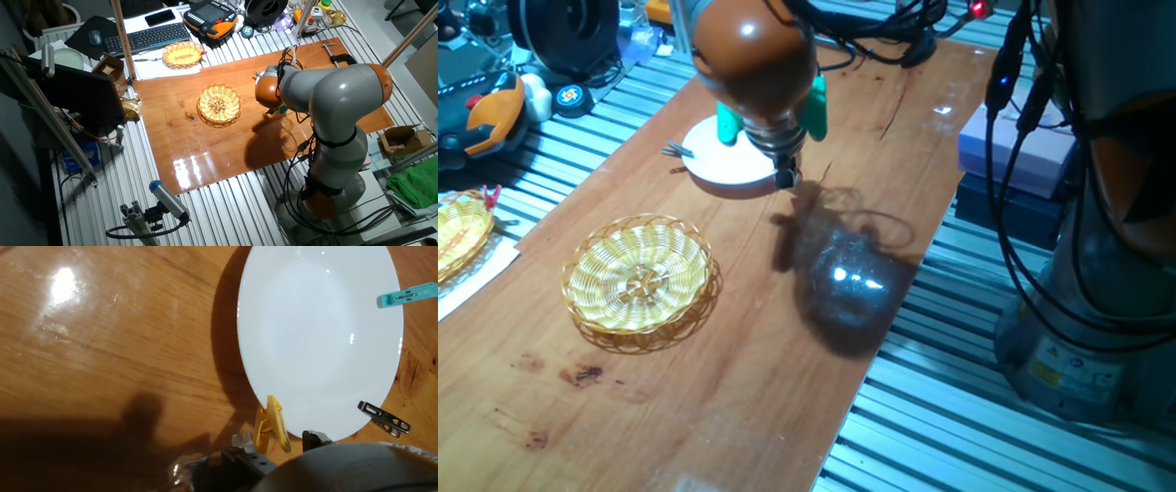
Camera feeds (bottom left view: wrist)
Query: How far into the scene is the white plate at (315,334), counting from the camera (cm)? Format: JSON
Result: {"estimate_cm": 29.4}
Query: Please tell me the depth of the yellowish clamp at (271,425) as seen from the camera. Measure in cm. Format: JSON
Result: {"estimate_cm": 22.3}
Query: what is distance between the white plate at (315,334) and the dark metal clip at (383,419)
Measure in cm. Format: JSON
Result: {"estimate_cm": 10.1}
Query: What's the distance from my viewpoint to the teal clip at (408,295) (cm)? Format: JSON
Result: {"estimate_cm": 30.3}
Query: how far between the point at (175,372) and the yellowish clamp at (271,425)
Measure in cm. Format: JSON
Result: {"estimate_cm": 8.0}
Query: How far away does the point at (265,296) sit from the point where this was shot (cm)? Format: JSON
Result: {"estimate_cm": 25.4}
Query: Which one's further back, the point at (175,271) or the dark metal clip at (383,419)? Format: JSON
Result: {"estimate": "dark metal clip at (383,419)"}
